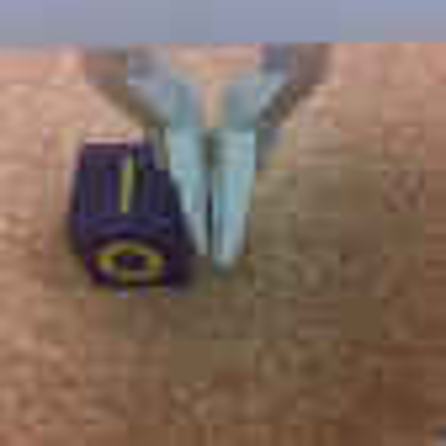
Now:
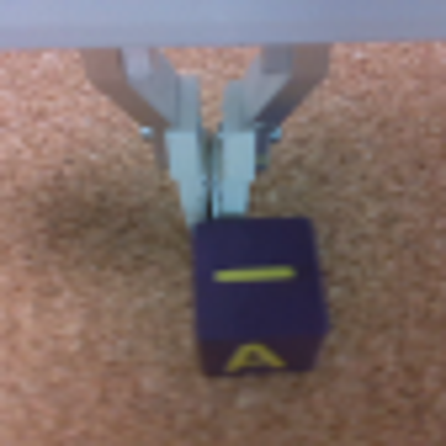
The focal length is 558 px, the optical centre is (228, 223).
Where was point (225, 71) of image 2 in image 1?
out of view
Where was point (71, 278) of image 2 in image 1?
out of view
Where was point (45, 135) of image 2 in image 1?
out of view
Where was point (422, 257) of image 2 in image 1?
out of view
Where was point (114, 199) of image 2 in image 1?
out of view
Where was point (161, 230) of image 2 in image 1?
out of view
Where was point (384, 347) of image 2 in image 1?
out of view
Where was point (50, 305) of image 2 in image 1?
out of view
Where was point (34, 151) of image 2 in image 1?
out of view
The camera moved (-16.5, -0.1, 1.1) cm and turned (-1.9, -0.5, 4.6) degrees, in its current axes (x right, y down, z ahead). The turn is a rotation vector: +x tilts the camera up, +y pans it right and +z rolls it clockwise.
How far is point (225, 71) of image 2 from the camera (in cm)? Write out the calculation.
Same point in image 1: out of view, so can't triangulate
Depth: about 23.3 cm
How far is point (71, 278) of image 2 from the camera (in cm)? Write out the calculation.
Same point in image 1: out of view, so can't triangulate
Depth: about 18.8 cm
